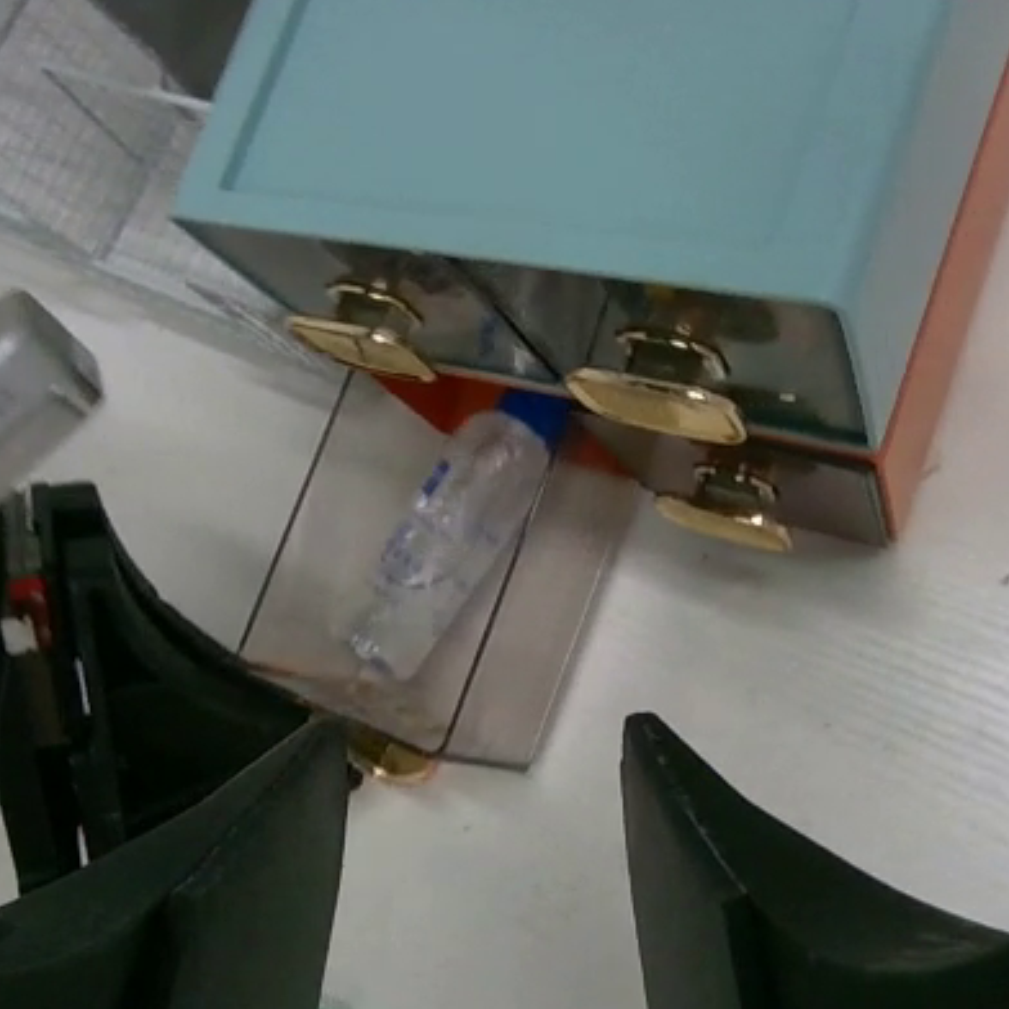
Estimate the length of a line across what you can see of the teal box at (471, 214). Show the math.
Real span ≈ 17.4 cm
Endpoints: (178, 214), (953, 214)
Apparent span = 953 - 178 = 775 px
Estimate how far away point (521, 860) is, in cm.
32.4
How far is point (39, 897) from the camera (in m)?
0.09
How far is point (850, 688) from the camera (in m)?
0.29
